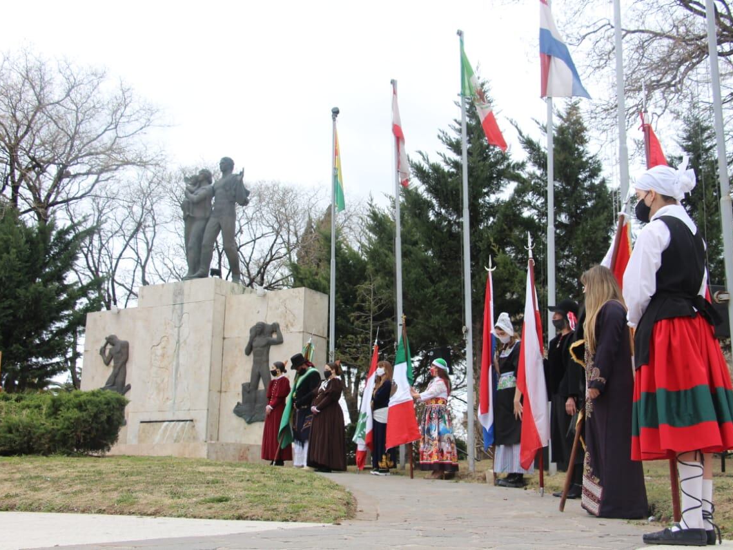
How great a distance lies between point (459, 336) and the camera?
21901 millimetres

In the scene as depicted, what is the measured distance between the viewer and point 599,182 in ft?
73.7

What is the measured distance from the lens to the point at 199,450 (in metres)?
14.9

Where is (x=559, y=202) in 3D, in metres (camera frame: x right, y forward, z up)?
(5.22, 22.39, 1.97)

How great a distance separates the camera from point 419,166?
2323cm

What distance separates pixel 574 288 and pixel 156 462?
1319 cm

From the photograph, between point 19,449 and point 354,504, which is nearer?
point 354,504

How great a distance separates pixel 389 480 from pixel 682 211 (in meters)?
7.24

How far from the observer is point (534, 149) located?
22.9 metres

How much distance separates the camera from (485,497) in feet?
26.4

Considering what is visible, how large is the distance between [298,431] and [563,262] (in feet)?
34.9

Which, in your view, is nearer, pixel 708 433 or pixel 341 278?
pixel 708 433

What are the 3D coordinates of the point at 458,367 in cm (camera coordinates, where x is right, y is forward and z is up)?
(270, 2429, -270)

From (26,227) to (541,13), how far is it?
18.4 meters

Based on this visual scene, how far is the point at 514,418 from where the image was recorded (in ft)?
31.9

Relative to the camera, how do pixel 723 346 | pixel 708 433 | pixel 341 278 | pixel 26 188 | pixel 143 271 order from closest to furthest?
pixel 708 433
pixel 723 346
pixel 341 278
pixel 26 188
pixel 143 271

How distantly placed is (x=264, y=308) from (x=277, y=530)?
12203 millimetres

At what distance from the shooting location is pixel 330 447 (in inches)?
511

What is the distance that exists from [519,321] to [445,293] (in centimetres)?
217

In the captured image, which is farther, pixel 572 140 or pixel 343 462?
pixel 572 140

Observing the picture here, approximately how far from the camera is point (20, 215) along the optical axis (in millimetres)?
28284

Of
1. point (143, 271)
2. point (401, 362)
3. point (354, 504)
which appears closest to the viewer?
point (354, 504)

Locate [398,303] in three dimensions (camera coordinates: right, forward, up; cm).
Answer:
(57, 1508, -52)
